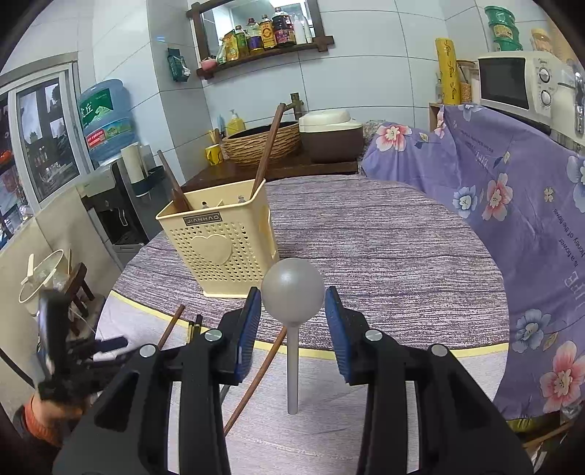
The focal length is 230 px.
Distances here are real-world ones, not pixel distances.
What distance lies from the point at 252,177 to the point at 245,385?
780 millimetres

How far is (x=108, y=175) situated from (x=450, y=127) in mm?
1528

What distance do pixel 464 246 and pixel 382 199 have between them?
229mm

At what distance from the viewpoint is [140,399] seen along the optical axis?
42mm

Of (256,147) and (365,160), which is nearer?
(365,160)

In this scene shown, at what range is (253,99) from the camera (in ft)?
3.58

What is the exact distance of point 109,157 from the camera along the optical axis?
0.75 meters

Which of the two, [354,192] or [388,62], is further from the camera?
[388,62]

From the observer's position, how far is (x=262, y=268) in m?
0.28

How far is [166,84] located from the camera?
77.0cm

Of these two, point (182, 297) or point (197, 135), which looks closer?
point (182, 297)

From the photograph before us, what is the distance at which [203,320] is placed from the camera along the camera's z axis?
300 mm

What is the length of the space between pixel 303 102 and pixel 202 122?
58.6 cm

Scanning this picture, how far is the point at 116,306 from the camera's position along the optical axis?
343 mm

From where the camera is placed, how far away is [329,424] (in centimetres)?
16.0

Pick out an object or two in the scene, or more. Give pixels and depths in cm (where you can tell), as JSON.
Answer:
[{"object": "grey round-headed spoon", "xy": [292, 288], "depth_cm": 11.7}, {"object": "cooker", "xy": [329, 135], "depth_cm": 70.7}, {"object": "woven basket", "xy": [259, 140], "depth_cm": 81.9}, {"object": "floral purple cover", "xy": [512, 219]}]

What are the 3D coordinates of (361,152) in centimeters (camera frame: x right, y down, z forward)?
(25.5, -31.2, 77.7)

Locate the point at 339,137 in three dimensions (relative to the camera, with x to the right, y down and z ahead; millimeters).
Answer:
(161, -339, 711)
